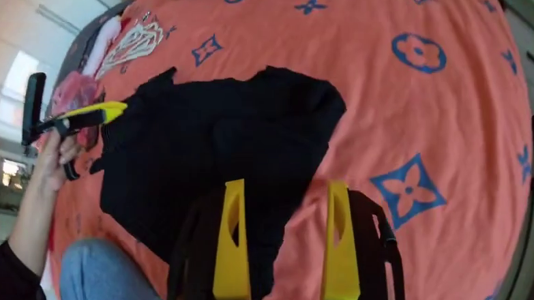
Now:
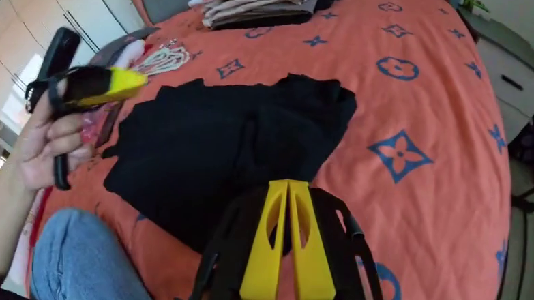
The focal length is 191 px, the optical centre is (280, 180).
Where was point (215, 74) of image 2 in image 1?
[190, 59]
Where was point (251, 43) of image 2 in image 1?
[231, 11]
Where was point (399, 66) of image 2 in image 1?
[421, 49]
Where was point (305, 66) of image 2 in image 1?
[296, 46]
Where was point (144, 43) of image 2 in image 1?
[120, 19]
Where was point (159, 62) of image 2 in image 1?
[133, 43]
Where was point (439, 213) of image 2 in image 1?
[437, 265]
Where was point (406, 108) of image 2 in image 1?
[426, 120]
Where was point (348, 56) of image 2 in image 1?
[354, 30]
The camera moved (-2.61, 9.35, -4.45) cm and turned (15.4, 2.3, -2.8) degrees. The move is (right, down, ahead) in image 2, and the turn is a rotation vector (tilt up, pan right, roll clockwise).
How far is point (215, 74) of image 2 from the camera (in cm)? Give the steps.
In image 1: (190, 59)
Lens distortion: too large to triangulate
Depth by eye ≈ 39.8 cm
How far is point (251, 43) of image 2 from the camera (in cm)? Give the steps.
In image 1: (231, 11)
Lens distortion: too large to triangulate
Depth by eye ≈ 42.9 cm
